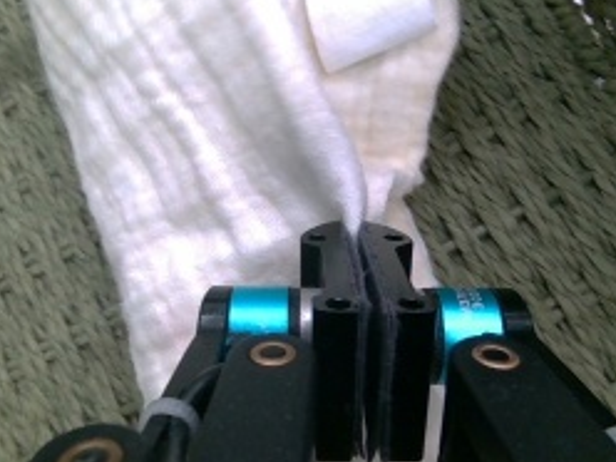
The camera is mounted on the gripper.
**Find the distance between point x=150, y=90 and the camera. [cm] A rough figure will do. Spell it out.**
Thirteen centimetres

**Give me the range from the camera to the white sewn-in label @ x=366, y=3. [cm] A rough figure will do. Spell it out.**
Fourteen centimetres

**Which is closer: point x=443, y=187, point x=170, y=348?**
Point x=170, y=348

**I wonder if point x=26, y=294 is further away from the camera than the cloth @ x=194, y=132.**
Yes

